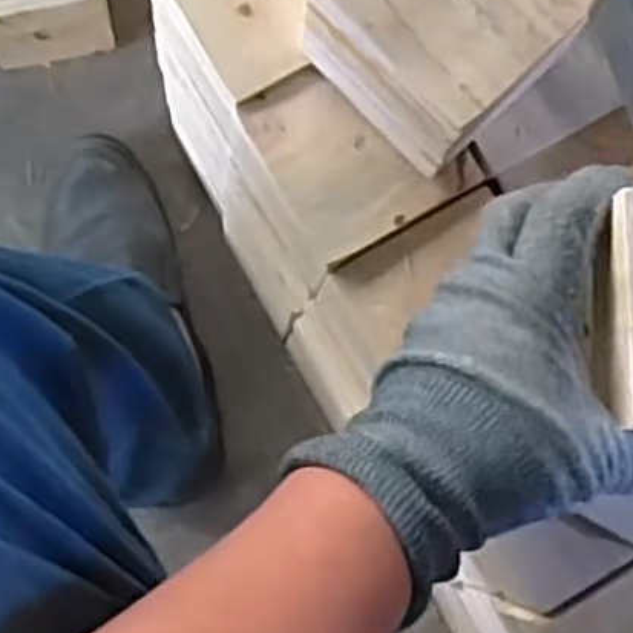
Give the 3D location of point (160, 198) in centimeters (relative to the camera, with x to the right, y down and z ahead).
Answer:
(-12.1, -9.0, 80.3)

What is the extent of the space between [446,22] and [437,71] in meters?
0.021

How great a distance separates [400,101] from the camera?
1.502 ft

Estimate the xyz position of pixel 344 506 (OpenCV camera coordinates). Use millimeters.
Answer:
(9, 64, 357)

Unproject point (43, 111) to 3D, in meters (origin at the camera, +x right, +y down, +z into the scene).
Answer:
(-0.217, -0.162, 0.823)

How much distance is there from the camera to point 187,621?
0.322 meters

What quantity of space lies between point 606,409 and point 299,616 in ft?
0.505

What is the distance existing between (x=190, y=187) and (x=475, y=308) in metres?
0.441

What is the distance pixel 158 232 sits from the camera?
754 mm

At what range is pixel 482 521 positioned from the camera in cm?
38.2

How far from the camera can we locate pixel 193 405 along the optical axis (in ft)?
2.135

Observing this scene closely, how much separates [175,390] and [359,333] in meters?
0.167

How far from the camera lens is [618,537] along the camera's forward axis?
0.479 meters

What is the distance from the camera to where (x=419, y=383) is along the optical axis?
404 millimetres

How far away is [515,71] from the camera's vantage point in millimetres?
444

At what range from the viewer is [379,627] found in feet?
1.149
